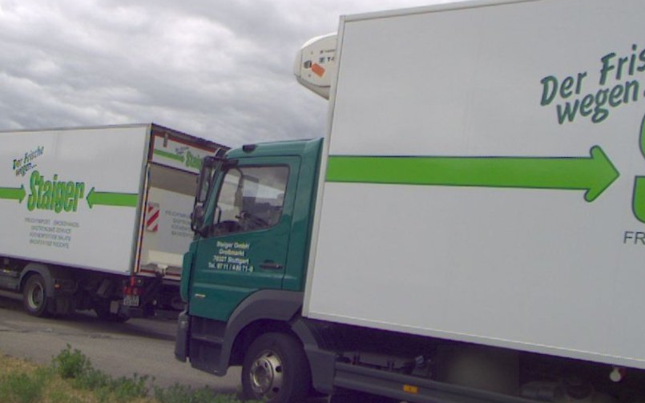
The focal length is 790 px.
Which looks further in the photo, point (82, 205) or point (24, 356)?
point (82, 205)

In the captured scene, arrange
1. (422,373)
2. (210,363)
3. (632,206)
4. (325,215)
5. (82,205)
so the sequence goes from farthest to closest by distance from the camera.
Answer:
(82,205) → (210,363) → (325,215) → (422,373) → (632,206)

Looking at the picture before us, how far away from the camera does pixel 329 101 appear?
6.99 meters

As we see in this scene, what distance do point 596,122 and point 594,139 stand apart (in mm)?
114

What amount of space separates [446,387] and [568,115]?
216 centimetres

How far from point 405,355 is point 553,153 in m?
2.28

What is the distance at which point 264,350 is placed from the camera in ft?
24.2

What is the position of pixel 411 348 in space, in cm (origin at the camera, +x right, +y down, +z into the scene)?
(80, 129, 725)

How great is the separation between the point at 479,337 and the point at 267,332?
2.60 metres

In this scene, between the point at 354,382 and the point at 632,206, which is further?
the point at 354,382

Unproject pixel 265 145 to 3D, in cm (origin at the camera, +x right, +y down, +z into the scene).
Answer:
(-57, -52, 779)

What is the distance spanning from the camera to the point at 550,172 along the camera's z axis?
6.04 metres

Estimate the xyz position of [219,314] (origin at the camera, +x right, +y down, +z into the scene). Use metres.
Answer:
(-1.01, 1.07, 7.65)

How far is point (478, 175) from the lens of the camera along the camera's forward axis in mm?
6310

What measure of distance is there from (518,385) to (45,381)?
3.91m

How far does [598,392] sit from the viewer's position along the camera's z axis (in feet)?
19.4

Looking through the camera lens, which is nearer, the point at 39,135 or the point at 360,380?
the point at 360,380

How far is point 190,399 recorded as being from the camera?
24.8ft

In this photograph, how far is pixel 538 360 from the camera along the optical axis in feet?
21.7

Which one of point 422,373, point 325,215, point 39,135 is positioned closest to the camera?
point 422,373

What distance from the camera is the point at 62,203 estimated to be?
15.0 meters

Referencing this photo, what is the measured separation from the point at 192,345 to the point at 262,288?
3.60 ft

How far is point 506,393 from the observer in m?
6.57
